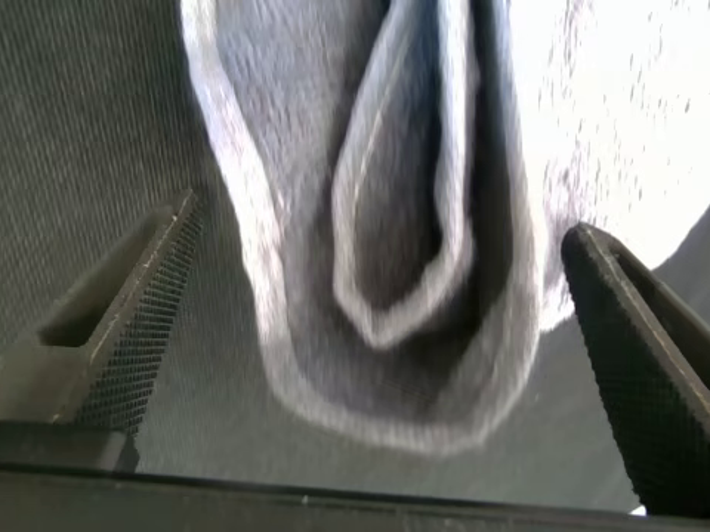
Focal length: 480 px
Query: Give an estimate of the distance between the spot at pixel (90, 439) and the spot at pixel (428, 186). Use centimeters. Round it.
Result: 11
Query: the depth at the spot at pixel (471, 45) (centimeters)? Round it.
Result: 12
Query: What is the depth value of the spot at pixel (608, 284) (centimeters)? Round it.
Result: 10
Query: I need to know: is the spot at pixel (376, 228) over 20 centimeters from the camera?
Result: No
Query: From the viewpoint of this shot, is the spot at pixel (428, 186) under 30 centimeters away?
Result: Yes
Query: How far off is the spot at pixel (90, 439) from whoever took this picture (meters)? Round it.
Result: 0.06
